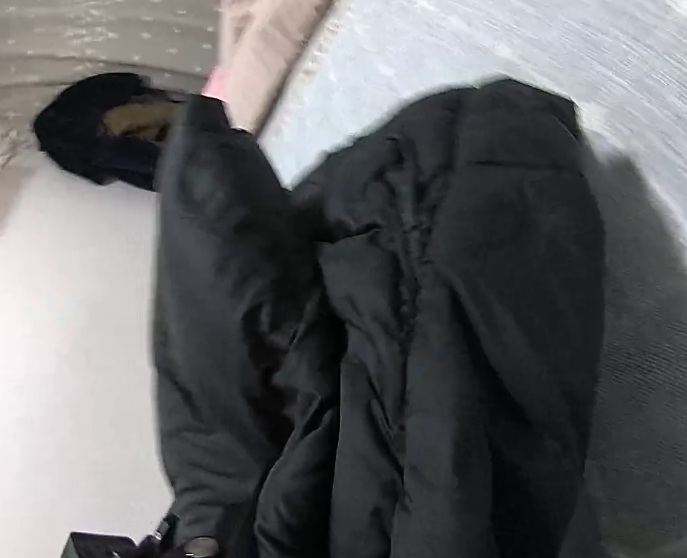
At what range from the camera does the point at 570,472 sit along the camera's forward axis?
0.07 meters

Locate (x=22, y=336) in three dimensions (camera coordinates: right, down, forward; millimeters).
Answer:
(-1223, 148, 1205)

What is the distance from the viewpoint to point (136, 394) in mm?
1309

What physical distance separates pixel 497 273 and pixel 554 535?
0.06 m

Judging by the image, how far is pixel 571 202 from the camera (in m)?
0.09

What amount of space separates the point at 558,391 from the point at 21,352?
1670 millimetres

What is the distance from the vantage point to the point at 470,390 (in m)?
0.07

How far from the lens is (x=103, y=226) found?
1.62m

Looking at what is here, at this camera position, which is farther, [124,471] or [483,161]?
[124,471]

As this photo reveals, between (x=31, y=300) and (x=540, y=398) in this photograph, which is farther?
(x=31, y=300)

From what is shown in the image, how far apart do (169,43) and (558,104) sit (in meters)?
2.09

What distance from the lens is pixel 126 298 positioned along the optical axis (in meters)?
1.49

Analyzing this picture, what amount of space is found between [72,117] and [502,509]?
217.3cm

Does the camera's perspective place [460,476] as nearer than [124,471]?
Yes

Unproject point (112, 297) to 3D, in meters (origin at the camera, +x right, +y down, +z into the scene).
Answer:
(-0.922, 0.037, 1.466)

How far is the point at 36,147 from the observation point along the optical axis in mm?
1694

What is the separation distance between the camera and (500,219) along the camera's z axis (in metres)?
0.10

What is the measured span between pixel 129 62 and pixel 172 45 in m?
0.23

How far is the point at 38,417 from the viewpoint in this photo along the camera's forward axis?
1083 mm

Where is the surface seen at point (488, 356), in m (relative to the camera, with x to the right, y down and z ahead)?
(0.031, 0.016, 0.082)

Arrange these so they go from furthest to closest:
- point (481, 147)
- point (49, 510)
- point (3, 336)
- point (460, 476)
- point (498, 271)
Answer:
point (3, 336), point (49, 510), point (481, 147), point (498, 271), point (460, 476)

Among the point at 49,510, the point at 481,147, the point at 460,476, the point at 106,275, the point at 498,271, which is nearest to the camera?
the point at 460,476

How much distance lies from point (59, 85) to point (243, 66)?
168.4cm
